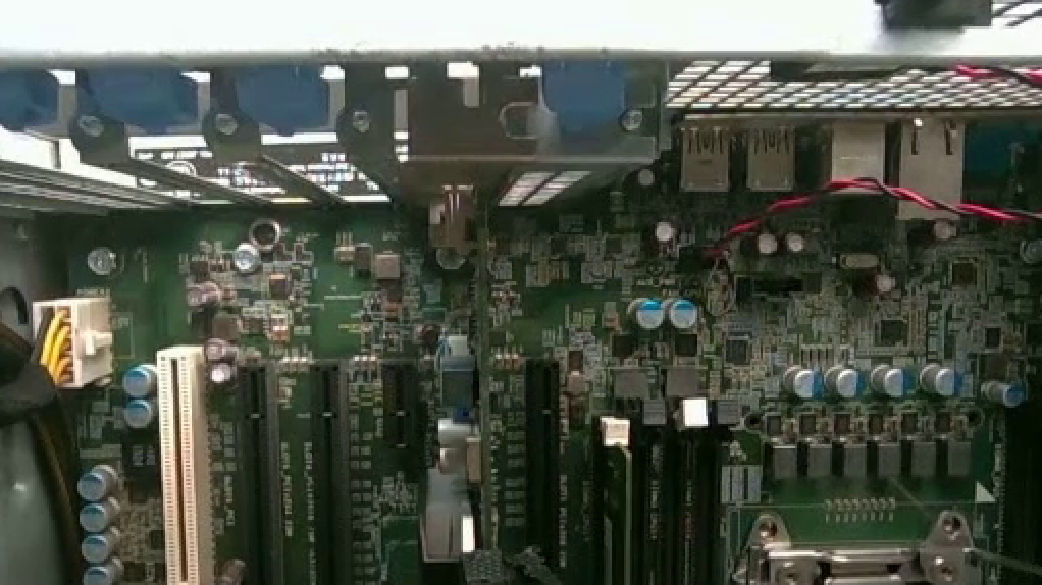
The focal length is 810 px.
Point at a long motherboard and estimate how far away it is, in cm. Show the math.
Location: (741, 445)
Endpoints: (81, 406), (1004, 449)
Apparent size = sqrt((1004 - 81)^2 + (449 - 406)^2) = 924 px
Real size: about 27.3 cm
Depth = focal length * real size / apparent size = 810 * 27.3 / 924 = 23.9 cm
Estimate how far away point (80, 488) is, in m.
0.228
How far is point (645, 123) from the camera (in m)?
0.122
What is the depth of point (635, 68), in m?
0.115
